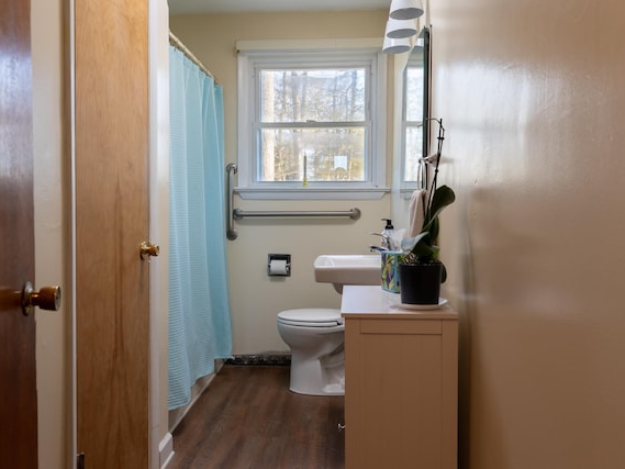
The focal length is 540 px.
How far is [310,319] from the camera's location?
2920mm

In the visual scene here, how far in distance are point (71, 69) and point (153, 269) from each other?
854mm

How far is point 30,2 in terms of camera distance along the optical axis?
1015 mm

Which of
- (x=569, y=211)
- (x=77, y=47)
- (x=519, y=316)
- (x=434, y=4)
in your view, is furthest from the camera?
(x=434, y=4)

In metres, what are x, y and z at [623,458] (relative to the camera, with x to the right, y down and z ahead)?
(0.39, 0.28, 0.68)

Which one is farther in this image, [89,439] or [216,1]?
[216,1]

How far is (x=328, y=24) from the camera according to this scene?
3.37m

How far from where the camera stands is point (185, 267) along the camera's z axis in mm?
2516

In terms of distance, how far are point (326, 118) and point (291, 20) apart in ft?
2.11

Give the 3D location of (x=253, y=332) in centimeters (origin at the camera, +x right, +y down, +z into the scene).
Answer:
(-39, 64, 349)

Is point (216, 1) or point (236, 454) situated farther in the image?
point (216, 1)

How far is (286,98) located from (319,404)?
1918 millimetres

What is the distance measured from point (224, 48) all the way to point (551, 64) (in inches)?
113

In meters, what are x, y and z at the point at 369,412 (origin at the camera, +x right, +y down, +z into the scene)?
(0.16, 0.50, 1.50)

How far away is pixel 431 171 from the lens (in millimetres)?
2162

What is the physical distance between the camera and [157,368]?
1.99 m

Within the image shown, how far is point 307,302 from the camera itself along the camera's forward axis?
3449mm

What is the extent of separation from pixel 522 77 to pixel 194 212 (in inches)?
78.4

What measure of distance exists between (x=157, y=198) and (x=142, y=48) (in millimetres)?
525

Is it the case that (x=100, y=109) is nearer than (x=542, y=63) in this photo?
No

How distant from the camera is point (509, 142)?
43.9 inches

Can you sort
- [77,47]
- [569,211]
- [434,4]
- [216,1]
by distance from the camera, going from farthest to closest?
[216,1]
[434,4]
[77,47]
[569,211]

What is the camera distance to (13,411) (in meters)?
0.86
